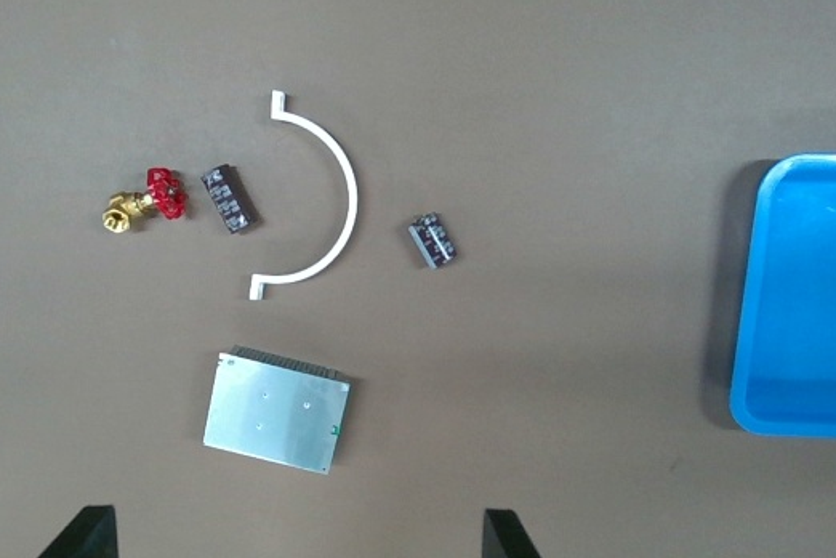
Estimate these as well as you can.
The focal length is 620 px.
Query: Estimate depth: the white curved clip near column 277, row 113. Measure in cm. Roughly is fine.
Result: 58cm
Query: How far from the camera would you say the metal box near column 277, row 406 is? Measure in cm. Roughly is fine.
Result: 61cm
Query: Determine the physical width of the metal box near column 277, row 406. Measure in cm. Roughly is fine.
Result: 13cm
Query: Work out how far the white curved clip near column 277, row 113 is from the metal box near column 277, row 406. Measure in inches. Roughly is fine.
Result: 11in
